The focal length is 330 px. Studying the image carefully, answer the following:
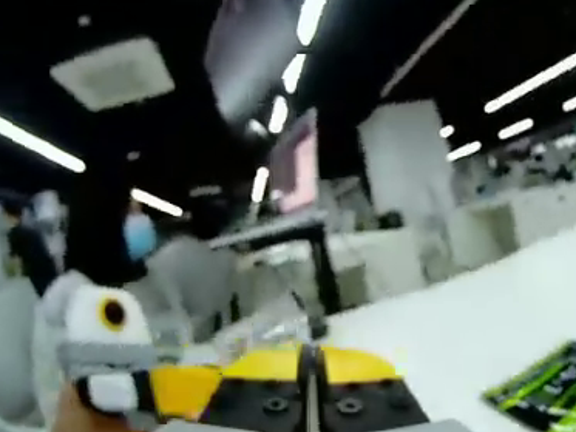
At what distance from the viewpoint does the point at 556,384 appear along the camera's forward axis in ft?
0.508

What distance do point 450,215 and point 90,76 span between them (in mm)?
3769

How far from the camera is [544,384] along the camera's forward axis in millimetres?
164

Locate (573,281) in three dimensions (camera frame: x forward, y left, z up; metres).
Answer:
(0.322, -0.393, -0.099)

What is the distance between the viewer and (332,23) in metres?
2.875

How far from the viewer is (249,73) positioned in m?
0.828

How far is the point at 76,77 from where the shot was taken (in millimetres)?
2230

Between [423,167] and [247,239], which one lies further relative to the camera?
[423,167]

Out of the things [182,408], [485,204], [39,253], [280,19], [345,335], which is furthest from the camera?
[39,253]

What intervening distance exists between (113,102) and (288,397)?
135.84 inches

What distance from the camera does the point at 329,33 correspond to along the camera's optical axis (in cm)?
305.0

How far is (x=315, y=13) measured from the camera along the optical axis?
7.375ft

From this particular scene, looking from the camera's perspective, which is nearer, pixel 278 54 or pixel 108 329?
pixel 108 329

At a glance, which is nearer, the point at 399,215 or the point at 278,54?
the point at 278,54

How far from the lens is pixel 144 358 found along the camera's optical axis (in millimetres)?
225

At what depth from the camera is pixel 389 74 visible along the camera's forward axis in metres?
4.016

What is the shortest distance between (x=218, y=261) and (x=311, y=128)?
3.439ft

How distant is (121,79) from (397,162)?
362.1 centimetres

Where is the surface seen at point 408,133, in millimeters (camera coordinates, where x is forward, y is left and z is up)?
(4461, -1748, 1205)

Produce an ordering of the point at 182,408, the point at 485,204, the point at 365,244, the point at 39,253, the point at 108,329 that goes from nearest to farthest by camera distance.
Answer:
the point at 182,408 → the point at 108,329 → the point at 365,244 → the point at 485,204 → the point at 39,253

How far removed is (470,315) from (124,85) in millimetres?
3133

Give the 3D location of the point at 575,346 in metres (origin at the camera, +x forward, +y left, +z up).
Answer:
(0.188, -0.247, -0.120)

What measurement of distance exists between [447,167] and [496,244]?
72.15 inches
